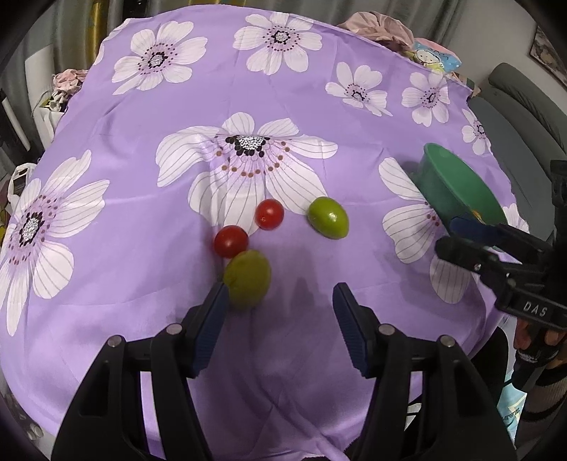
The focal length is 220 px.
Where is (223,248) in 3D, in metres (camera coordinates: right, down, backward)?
(-0.047, 0.013, -0.166)

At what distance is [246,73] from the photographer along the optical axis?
1.426ft

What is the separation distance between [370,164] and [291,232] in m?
0.170

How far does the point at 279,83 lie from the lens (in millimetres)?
455

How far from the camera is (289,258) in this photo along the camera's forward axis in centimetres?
19.4

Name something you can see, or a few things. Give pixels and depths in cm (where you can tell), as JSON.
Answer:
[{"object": "grey sofa", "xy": [524, 106]}, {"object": "purple flowered cloth", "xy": [141, 117], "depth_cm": 27.0}]

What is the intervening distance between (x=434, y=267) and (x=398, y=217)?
79 millimetres

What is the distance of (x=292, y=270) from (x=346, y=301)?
94 mm

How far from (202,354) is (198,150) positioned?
0.661ft

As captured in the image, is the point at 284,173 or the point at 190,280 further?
the point at 284,173

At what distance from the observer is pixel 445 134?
23.55 inches

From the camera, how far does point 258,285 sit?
0.480 ft

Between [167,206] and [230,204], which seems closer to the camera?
[167,206]

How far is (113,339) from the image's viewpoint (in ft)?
0.201

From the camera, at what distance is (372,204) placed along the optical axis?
262 millimetres

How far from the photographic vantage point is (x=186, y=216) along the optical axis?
6.43 inches

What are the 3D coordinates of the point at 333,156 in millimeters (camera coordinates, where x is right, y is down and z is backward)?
(65, -100, -272)
